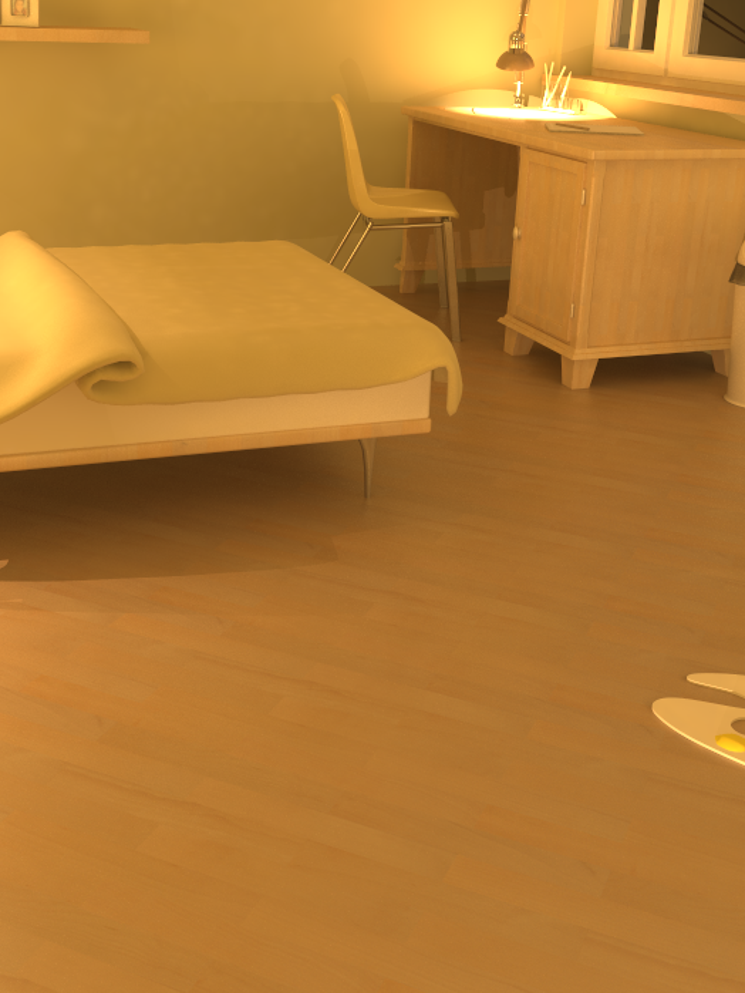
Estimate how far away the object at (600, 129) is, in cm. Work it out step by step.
Edge pixels: (545, 126), (641, 131)
Real size ≈ 31.4 cm
Size in pixels = sqrt((641 - 545)^2 + (131 - 126)^2) = 96 px
Focal length ≈ 1260 px
Depth = focal length * real size / size in pixels = 1260 * 31.4 / 96 = 412.1 cm
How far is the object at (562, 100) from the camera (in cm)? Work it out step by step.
Edge pixels: (540, 107), (585, 107)
Real size ≈ 17.3 cm
Size in pixels = 585 - 540 = 45 px
Depth = focal length * real size / size in pixels = 1260 * 17.3 / 45 = 484.4 cm
